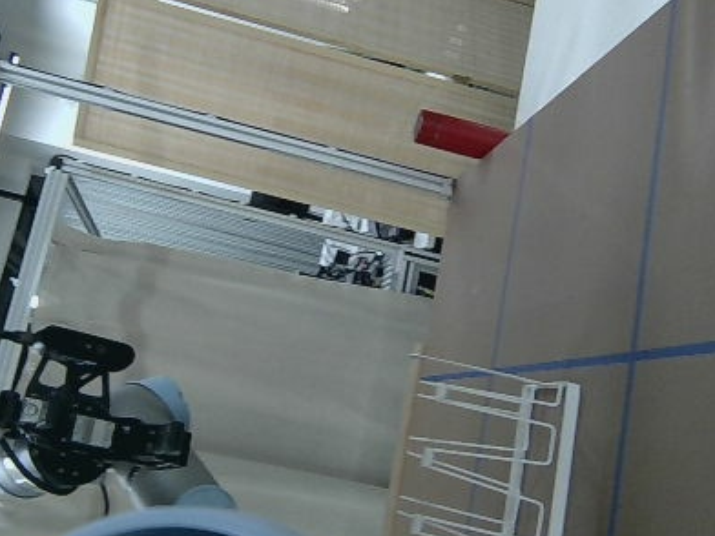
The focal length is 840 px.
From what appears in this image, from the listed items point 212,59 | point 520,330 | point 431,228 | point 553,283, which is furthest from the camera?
point 431,228

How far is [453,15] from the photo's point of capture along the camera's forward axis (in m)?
2.257

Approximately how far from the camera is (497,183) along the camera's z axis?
1.411m

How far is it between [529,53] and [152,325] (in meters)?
1.099

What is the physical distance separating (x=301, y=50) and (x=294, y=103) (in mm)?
131

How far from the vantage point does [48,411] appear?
67.9 cm

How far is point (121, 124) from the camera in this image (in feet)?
6.727

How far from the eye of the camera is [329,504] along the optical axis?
201.1 cm

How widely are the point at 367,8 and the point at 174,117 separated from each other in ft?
2.674

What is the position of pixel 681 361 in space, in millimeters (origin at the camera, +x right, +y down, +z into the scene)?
(284, 83, 756)

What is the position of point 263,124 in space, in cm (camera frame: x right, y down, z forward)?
(-22.9, -35.0, 204.1)

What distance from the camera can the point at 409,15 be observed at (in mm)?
2211

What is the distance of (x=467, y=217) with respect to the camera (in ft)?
5.060

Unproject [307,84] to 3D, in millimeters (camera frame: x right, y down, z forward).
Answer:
(-123, -450, 2057)

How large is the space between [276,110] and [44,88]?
635 mm

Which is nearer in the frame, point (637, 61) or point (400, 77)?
point (637, 61)

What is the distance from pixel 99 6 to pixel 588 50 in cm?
117.1

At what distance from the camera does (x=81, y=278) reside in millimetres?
2075

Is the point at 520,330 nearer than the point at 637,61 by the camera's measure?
No

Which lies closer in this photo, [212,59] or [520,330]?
[520,330]

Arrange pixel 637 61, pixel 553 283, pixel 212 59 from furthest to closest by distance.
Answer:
pixel 212 59 → pixel 553 283 → pixel 637 61

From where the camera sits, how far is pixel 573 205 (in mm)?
1071

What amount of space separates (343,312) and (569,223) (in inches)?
45.44
